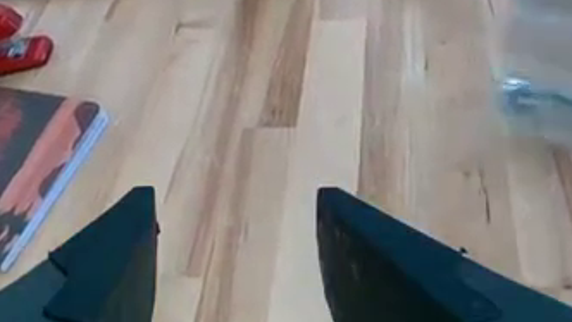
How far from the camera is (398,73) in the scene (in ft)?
1.414

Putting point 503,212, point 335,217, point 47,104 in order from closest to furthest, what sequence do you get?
point 335,217, point 503,212, point 47,104

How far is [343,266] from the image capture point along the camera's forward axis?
0.094 meters

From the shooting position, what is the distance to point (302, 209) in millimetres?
376

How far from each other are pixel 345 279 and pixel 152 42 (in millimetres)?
457

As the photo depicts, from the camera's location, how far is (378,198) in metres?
0.372

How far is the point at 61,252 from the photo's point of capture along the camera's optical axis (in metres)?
0.074

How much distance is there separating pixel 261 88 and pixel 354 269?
1.203 ft

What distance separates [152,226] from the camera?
9.0cm

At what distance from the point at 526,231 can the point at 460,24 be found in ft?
0.578

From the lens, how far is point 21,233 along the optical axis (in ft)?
1.295

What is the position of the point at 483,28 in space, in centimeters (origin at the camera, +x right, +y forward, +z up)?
(14.5, 44.1, 10.0)

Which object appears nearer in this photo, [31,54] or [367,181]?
[367,181]

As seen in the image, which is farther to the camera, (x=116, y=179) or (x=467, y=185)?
(x=116, y=179)

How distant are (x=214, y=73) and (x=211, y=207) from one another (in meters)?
0.134

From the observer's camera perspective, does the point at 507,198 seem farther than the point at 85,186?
No

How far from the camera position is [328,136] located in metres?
0.408

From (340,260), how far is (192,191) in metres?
0.313

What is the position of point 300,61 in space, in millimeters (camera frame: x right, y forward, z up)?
(10, 459, 82)

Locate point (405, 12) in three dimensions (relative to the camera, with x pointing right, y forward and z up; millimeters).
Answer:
(95, 467, 121)

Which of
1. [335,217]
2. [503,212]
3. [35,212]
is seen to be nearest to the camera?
[335,217]

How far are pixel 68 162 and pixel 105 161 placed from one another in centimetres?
3.0

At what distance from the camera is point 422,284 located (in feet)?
0.239
